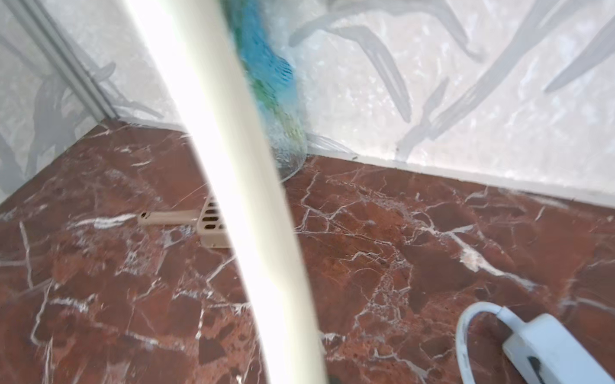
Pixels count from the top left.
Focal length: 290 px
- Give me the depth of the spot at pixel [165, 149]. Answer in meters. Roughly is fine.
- 0.50 meters
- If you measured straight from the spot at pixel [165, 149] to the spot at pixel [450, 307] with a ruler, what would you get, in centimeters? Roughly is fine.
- 47 centimeters
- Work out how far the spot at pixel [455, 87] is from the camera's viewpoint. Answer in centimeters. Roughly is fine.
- 33 centimeters
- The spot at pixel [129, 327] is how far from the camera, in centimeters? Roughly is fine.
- 30 centimeters
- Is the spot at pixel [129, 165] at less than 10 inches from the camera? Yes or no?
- no
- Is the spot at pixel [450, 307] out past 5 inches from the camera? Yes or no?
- yes
